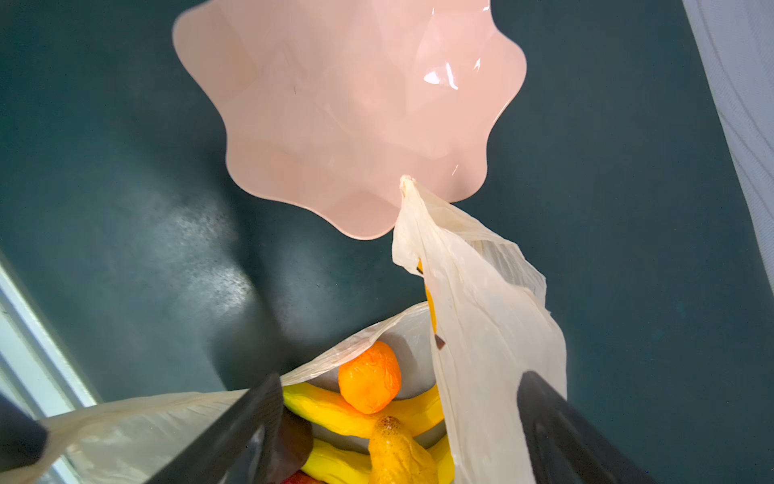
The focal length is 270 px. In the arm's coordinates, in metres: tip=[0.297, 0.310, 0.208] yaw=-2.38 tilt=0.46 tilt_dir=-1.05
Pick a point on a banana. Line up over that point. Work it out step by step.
Banana: at (315, 404)
Where the gripper would land: (367, 282)
Gap right in the picture ≈ -0.048 m
Gap up in the picture ≈ -0.092 m
Picture right, in the arm's axes = (cos(yaw), sin(yaw)) = (cos(-2.38), sin(-2.38)) = (-0.724, -0.690)
Picture up, in the arm's axes = (-sin(yaw), cos(yaw)) = (0.690, -0.724)
Move = gap right × picture right + gap up × picture up = -0.048 × (-0.724, -0.690) + (-0.092) × (0.690, -0.724) = (-0.029, 0.100) m
Goal = tip + move = (0.297, 0.310) + (-0.029, 0.100) = (0.268, 0.410) m
Length of the move = √((-0.029)² + 0.100²) = 0.104 m
Lined up before the move (within 0.02 m)? 0.104 ≥ 0.02, so no
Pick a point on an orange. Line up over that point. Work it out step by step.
Orange: at (369, 375)
Where the gripper would land: (367, 282)
Gap right in the picture ≈ 0.000 m
Gap up in the picture ≈ -0.070 m
Picture right, in the arm's axes = (cos(yaw), sin(yaw)) = (cos(-2.38), sin(-2.38)) = (-0.724, -0.690)
Picture up, in the arm's axes = (-sin(yaw), cos(yaw)) = (0.690, -0.724)
Move = gap right × picture right + gap up × picture up = 0.000 × (-0.724, -0.690) + (-0.070) × (0.690, -0.724) = (-0.048, 0.051) m
Goal = tip + move = (0.297, 0.310) + (-0.048, 0.051) = (0.249, 0.361) m
Length of the move = √((-0.048)² + 0.051²) = 0.070 m
Lined up before the move (within 0.02 m)? 0.070 ≥ 0.02, so no
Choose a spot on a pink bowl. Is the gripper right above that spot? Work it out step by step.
Pink bowl: at (358, 93)
Where the gripper would land: (367, 282)
Gap right in the picture ≈ -0.008 m
Gap up in the picture ≈ 0.177 m
Picture right, in the arm's axes = (cos(yaw), sin(yaw)) = (cos(-2.38), sin(-2.38)) = (-0.724, -0.690)
Picture up, in the arm's axes = (-sin(yaw), cos(yaw)) = (0.690, -0.724)
Move = gap right × picture right + gap up × picture up = -0.008 × (-0.724, -0.690) + 0.177 × (0.690, -0.724) = (0.128, -0.123) m
Goal = tip + move = (0.297, 0.310) + (0.128, -0.123) = (0.425, 0.187) m
Length of the move = √(0.128² + (-0.123)²) = 0.178 m
Lined up (within 0.02 m)? 0.178 ≥ 0.02, so no
